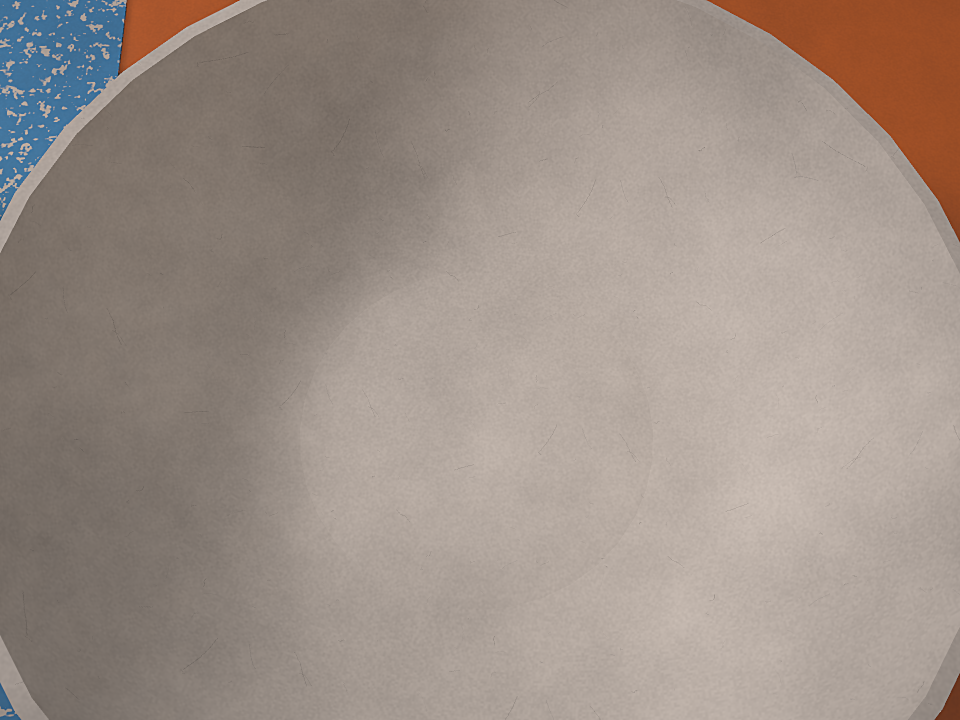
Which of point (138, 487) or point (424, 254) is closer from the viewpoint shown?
point (138, 487)

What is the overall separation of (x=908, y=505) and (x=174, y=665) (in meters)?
0.139

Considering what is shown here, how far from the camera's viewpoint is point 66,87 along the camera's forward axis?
25.4 centimetres

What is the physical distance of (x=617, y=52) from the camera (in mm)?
218

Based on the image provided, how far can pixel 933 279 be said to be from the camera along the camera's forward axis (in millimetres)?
188

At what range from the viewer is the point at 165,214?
210mm

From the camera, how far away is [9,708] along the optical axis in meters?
0.196

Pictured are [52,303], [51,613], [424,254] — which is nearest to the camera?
[51,613]

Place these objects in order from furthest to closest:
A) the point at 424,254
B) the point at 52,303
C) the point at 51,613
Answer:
the point at 424,254 > the point at 52,303 > the point at 51,613

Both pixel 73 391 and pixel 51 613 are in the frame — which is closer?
pixel 51 613

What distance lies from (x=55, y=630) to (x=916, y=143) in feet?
0.757

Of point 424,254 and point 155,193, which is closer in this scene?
point 155,193

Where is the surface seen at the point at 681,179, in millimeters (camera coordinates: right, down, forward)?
(47, -42, 224)

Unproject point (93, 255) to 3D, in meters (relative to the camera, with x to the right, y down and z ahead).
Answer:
(-0.079, -0.021, 0.199)

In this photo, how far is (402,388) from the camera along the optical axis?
22.0 centimetres

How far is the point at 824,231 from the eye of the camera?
0.207 m

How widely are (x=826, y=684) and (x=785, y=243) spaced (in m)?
0.093

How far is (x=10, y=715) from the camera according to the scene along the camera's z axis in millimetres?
195

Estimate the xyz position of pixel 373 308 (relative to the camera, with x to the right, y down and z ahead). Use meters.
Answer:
(-0.025, -0.012, 0.228)

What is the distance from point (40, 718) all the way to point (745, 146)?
176mm

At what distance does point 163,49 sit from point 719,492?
14.9 centimetres

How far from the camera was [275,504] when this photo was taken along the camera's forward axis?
20.8 centimetres
